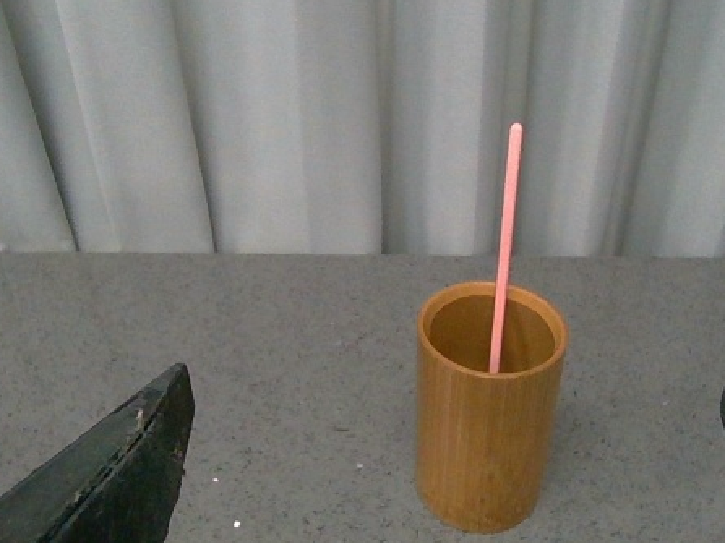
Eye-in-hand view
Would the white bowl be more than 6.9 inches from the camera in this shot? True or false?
white bowl not visible

Find the holder and give the pixel.
(492, 430)

